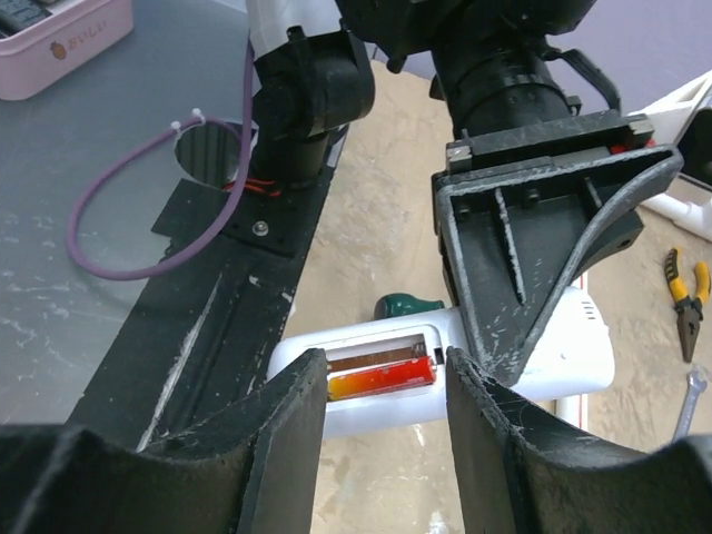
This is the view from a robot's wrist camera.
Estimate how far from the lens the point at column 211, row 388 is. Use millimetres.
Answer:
~344 mm
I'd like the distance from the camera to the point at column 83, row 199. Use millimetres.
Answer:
~400 mm
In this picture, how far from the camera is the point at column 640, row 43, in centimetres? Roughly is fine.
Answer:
~59 cm
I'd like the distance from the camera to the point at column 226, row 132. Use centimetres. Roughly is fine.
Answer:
~49 cm
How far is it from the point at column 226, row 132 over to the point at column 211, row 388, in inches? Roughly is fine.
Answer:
~10 in
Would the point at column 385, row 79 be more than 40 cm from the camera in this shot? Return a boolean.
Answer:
true
